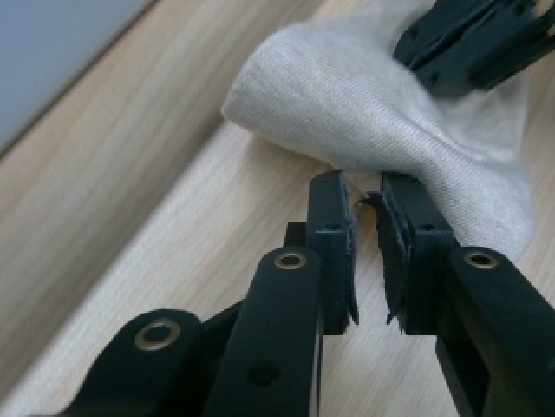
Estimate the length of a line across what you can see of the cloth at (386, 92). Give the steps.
Actual span ≈ 7.3 cm
Edges: (275, 33), (519, 163)
Span in pixels = √((519 − 275)² + (163 − 33)²) = 276 px
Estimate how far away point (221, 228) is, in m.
0.12
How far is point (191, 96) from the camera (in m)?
0.13
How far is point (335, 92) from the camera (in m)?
0.09
